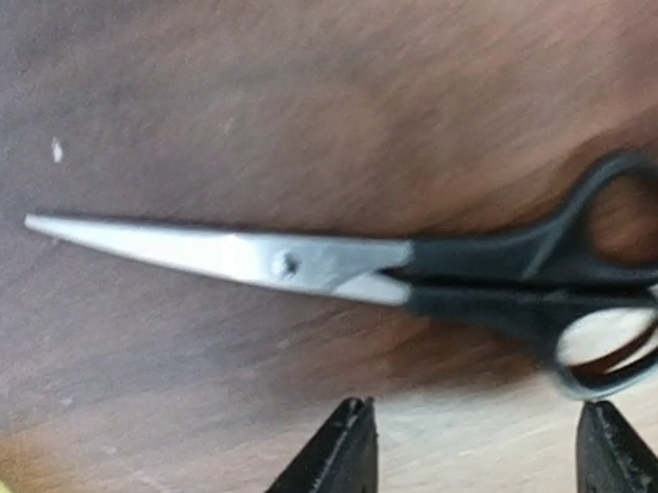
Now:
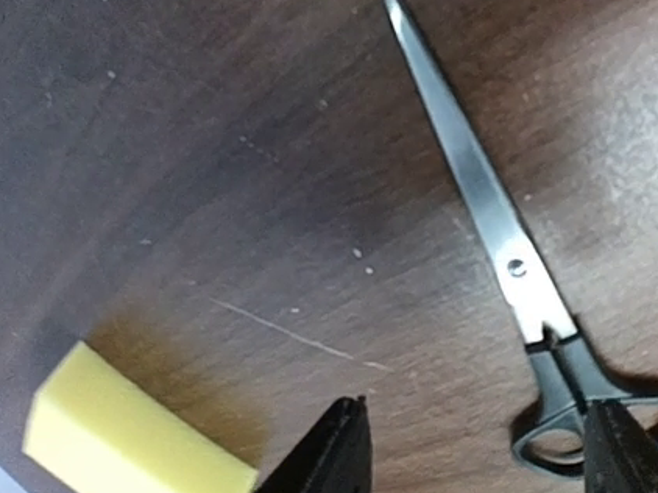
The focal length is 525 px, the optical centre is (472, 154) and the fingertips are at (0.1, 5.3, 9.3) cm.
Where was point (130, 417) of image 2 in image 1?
out of view
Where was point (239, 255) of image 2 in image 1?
[170, 443]
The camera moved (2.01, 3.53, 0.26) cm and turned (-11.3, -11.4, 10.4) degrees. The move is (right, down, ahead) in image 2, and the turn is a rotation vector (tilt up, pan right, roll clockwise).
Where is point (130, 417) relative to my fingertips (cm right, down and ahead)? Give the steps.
Same point in image 1: out of view, so can't triangulate
Estimated depth ≈ 14.5 cm
Right of the camera ≈ -12.3 cm
Down from the camera ≈ 9.4 cm
From the fingertips = (right, down, depth) - fingertips = (-12.3, 9.4, 14.5) - (0.1, 5.3, 9.3) = (-12.4, 4.1, 5.2) cm
Between the fingers? no
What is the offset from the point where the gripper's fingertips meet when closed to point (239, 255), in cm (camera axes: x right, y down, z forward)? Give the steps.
Same point in image 1: (170, 443)
Lens distortion: too large to triangulate
Estimated depth ≈ 12.9 cm
Right of the camera ≈ -6.2 cm
Down from the camera ≈ 2.7 cm
From the fingertips = (right, down, depth) - fingertips = (-6.2, 2.7, 12.9) - (0.1, 5.3, 9.3) = (-6.3, -2.6, 3.6) cm
Between the fingers? no
